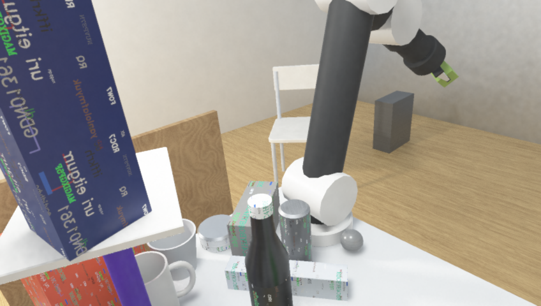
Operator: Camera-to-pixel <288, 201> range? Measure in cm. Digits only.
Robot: 58.4
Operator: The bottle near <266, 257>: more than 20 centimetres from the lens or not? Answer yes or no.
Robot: Yes
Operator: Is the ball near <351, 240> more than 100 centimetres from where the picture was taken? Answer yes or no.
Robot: No
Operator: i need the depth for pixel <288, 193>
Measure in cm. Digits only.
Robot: 68.7
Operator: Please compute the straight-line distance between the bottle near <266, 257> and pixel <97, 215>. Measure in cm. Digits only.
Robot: 23.6
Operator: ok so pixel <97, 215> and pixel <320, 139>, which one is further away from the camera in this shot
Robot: pixel <320, 139>
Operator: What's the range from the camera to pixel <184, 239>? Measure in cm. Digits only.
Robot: 66.2
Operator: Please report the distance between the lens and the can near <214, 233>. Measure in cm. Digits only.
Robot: 68.0
